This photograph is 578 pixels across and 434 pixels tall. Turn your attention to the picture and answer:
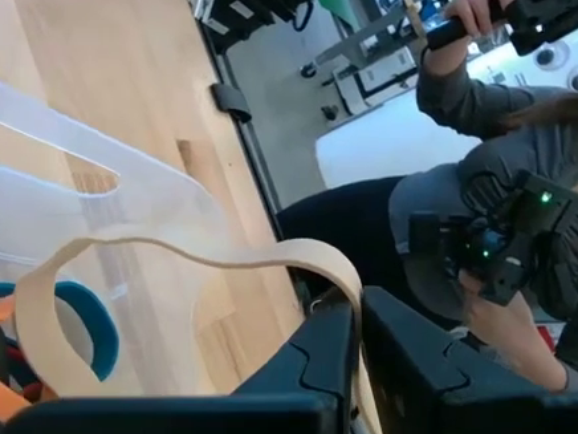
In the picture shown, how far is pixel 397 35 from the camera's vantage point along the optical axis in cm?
341.4

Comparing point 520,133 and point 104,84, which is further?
point 520,133

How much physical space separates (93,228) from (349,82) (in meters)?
3.737

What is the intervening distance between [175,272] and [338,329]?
7.98 inches

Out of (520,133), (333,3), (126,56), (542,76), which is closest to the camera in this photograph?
(126,56)

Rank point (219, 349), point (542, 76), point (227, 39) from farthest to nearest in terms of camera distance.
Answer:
point (542, 76)
point (227, 39)
point (219, 349)

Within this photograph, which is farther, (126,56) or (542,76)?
(542,76)

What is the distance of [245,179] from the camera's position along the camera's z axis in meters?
0.383

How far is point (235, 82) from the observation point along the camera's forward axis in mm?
2504

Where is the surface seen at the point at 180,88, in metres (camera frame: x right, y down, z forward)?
(-0.086, -0.103, 0.350)

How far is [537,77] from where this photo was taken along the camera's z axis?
237.7 cm

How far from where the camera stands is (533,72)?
7.856 feet

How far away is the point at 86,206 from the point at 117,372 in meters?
0.085

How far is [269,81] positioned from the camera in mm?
2967

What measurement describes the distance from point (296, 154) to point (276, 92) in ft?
1.581

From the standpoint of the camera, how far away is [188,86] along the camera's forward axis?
36.1cm

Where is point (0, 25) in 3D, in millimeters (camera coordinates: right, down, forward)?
(-146, -97, 227)

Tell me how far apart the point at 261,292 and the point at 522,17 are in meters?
0.449

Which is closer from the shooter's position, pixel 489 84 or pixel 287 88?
pixel 489 84

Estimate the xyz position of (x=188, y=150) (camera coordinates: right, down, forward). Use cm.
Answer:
(-7.4, -4.9, 32.7)

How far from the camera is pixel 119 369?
0.209 m

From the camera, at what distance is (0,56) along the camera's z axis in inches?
8.67

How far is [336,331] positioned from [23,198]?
18.0 centimetres
